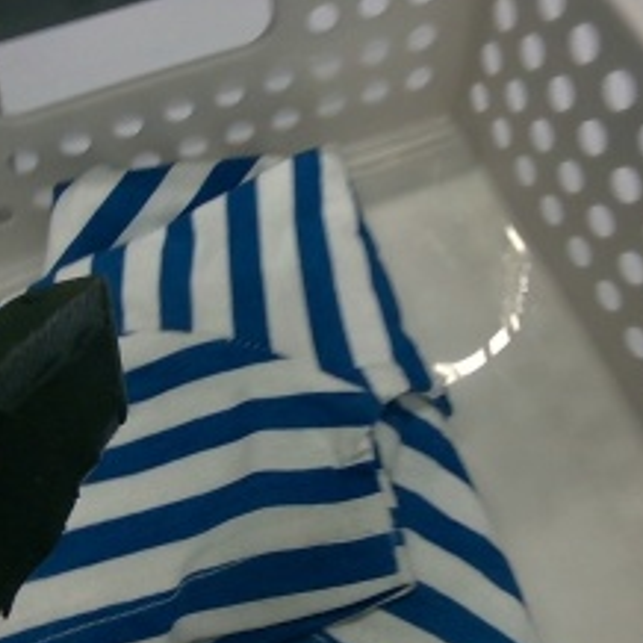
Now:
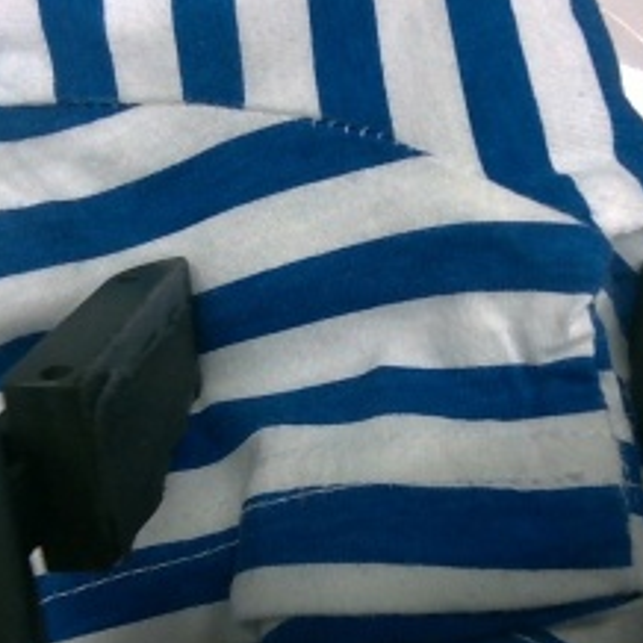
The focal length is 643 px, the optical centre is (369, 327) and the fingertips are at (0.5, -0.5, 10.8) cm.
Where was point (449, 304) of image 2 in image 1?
[296, 435]
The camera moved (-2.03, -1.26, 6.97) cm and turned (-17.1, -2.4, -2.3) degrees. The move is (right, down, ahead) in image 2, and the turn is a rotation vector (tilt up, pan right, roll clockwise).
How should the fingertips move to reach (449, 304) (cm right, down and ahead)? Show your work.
Match in image 1: (296, 435)
Lens distortion: small
Corrected for the turn = (296, 435) rotated by (17.1, 2.4, 2.3) degrees = (323, 239)
Disparity in x = 323 − 449 = -126 px
Pixels from centre = 323 − 369 = -46 px
Depth = (focal length × move right − pixels from centre × move ahead) / disparity = (643 × (-2.03) − (-46) × 6.97) / (-126) = (-1305.29 − (-320.62)) / (-126) = -984.67 / (-126) = 7.8 cm
Right of the camera = (x − centre x) × depth / focal length = (449 − 369) × 7.8 / 643 = 1.0 cm
Down from the camera = (y − centre y) × depth / focal length = (304 − 327) × 7.8 / 643 = -0.3 cm
From the fingertips = (right, down, depth) − fingertips = (1.0, -0.3, 7.8) − (0.5, -0.5, 10.8) = (0.5, 0.2, -3.0) cm
If I closed now, would that point be between the fingertips? maybe
